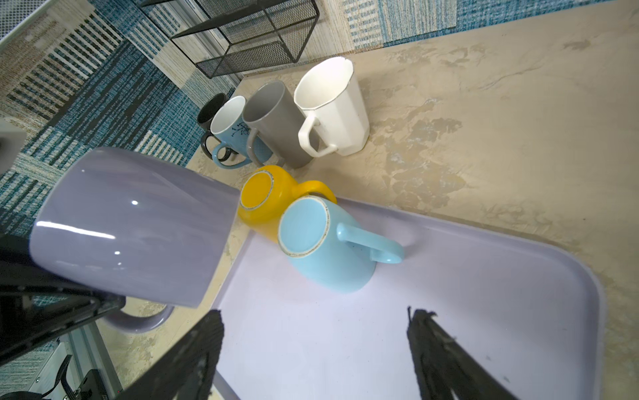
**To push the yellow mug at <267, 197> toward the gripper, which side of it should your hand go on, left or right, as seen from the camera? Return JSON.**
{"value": "left"}

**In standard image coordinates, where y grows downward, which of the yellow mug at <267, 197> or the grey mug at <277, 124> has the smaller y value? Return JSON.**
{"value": "the grey mug"}

